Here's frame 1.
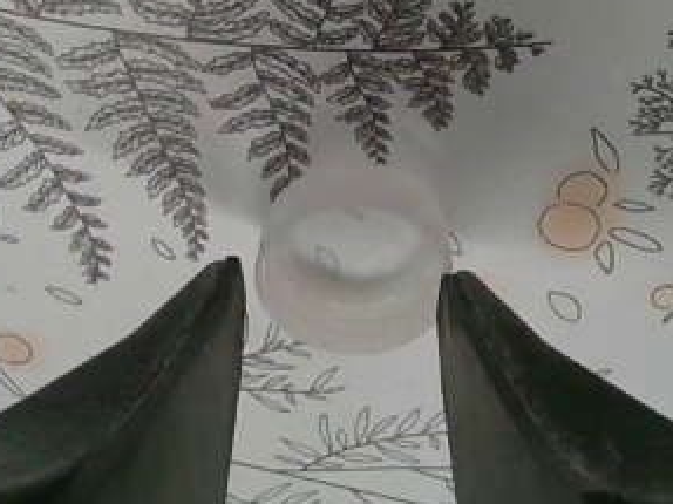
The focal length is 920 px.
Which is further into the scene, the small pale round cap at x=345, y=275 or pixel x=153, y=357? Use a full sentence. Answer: For the small pale round cap at x=345, y=275 versus pixel x=153, y=357, the deeper object is the small pale round cap at x=345, y=275.
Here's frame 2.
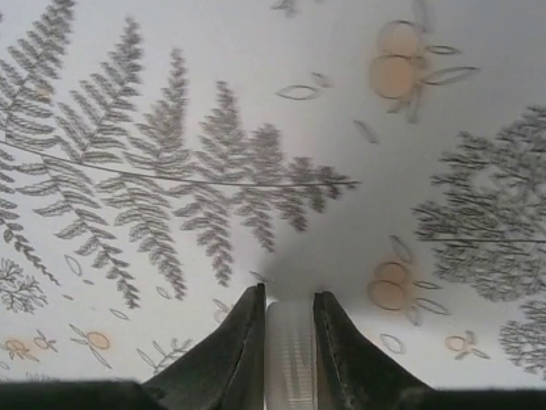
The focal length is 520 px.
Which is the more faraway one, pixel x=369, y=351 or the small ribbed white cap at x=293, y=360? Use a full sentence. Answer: In this photo, of pixel x=369, y=351 and the small ribbed white cap at x=293, y=360, the more distant one is the small ribbed white cap at x=293, y=360.
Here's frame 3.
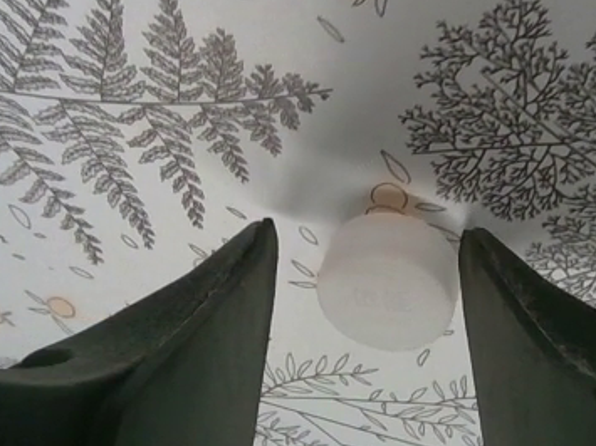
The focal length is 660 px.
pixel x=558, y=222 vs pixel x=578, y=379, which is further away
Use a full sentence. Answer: Out of pixel x=558, y=222 and pixel x=578, y=379, the one further from the camera is pixel x=558, y=222.
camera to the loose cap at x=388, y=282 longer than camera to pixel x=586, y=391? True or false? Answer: true
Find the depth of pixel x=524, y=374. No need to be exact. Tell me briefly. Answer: From the lens, pixel x=524, y=374 is about 85mm away.
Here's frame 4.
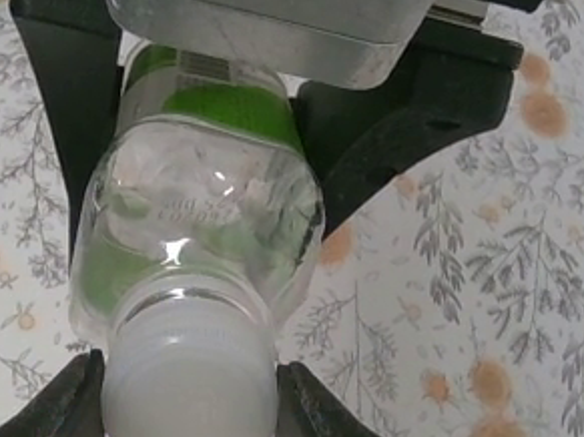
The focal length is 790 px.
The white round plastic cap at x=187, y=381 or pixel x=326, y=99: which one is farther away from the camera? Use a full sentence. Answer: Depth comparison of the white round plastic cap at x=187, y=381 and pixel x=326, y=99: the farther is pixel x=326, y=99.
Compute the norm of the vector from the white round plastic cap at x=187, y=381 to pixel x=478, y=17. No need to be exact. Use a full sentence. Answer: In the real scene, the white round plastic cap at x=187, y=381 and pixel x=478, y=17 are separated by 94mm, point to point.
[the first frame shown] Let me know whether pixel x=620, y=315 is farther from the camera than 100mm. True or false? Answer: true
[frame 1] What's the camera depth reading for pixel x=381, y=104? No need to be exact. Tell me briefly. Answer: The distance from the camera to pixel x=381, y=104 is 146mm.
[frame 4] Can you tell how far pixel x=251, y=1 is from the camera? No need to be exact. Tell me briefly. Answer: The estimated depth of pixel x=251, y=1 from the camera is 104mm.
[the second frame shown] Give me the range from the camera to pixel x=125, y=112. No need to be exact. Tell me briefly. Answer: Measured from the camera, pixel x=125, y=112 is 137mm away.
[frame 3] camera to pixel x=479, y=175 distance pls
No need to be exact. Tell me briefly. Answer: The distance between the lens and pixel x=479, y=175 is 136mm.
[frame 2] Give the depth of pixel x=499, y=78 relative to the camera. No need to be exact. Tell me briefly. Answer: The depth of pixel x=499, y=78 is 106mm.
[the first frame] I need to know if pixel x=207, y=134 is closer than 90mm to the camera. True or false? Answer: false
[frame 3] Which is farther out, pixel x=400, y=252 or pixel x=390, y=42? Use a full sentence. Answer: Comparing pixel x=400, y=252 with pixel x=390, y=42, the object at greater depth is pixel x=400, y=252.
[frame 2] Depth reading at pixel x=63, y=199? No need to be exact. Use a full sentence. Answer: From the look of it, pixel x=63, y=199 is 159mm from the camera.
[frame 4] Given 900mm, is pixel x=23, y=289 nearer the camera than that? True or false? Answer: true
